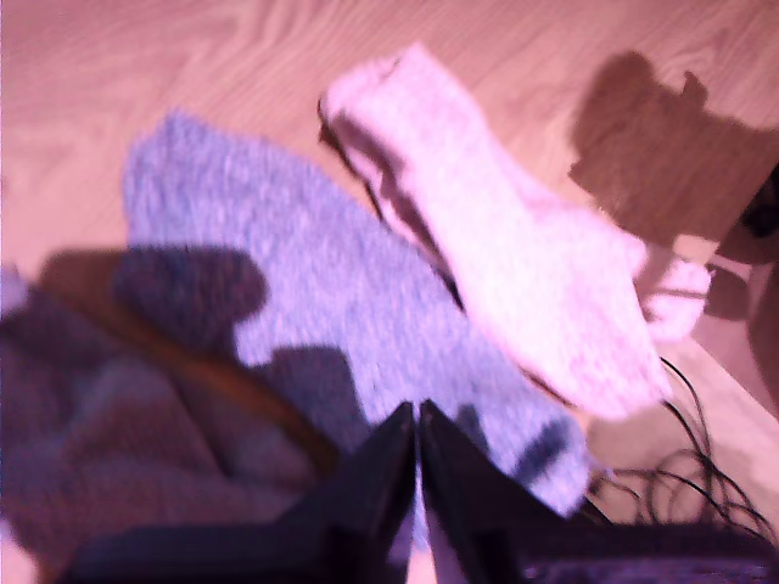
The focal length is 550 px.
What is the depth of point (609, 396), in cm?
27.5
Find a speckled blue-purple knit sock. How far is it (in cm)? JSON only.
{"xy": [318, 298], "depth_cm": 24.0}
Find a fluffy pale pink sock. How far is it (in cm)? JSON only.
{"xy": [542, 270], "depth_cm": 26.6}
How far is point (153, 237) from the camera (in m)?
0.222
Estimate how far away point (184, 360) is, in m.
0.241
